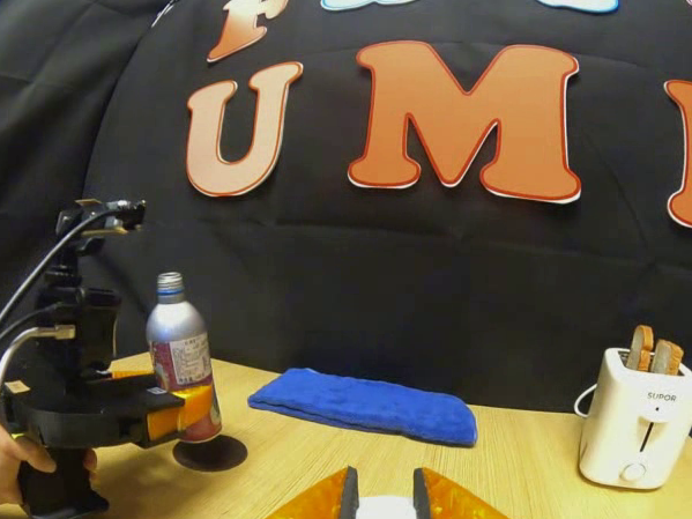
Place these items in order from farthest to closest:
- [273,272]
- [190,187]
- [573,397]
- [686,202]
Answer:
[190,187] > [273,272] > [573,397] > [686,202]

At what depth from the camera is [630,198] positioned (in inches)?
16.88

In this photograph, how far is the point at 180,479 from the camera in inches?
12.58

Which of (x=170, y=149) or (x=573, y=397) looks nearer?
(x=573, y=397)

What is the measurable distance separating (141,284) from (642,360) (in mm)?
1033

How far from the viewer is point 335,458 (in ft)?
1.309

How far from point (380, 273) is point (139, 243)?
0.633 m

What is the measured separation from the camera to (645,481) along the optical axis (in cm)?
23.6

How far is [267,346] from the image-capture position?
71.0 centimetres

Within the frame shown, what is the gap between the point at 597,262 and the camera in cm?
46.3

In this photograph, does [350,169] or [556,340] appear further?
[350,169]

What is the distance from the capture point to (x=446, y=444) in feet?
1.443

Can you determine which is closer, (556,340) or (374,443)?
(374,443)

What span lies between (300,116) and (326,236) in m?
0.264

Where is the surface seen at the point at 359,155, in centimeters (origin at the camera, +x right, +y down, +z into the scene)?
(2.0, -20.1, 60.4)

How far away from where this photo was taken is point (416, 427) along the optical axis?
46.5 centimetres

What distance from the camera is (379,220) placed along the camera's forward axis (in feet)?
1.974

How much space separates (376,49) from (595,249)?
546mm

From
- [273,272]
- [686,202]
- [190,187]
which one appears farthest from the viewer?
[190,187]

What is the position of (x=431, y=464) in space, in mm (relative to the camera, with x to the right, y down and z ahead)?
(104, 287, 386)

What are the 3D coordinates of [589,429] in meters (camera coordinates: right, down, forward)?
(0.319, 0.243, 0.357)

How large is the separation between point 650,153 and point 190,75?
3.234 ft

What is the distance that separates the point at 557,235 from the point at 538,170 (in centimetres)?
11.5
